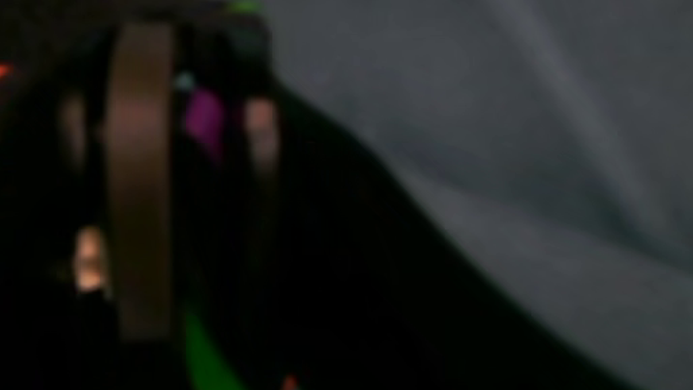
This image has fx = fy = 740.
Q1. Determine the distance from the surface at (374, 27) to the surface at (575, 315).
A1. 6cm

Q2. How far off is the surface at (684, 81) from whoever took this picture?
A2. 13cm

Q3. is the surface at (496, 11) closer than 32cm to the camera
A3. Yes

Q4. Estimate how far from the lens the surface at (374, 27) is.
A4. 14cm

